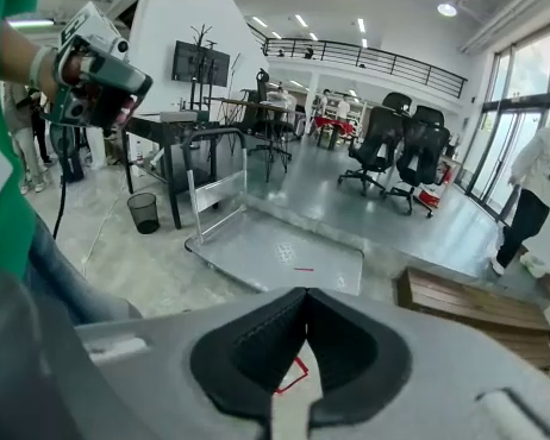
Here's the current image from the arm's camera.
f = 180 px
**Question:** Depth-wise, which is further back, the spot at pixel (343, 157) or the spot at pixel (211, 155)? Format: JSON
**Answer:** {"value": "spot at pixel (343, 157)"}

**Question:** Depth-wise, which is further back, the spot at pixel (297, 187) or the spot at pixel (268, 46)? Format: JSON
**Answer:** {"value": "spot at pixel (268, 46)"}

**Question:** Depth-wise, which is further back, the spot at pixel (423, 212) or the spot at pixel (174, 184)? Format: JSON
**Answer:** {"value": "spot at pixel (423, 212)"}

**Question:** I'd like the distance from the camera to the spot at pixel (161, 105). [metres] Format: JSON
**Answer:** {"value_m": 2.55}

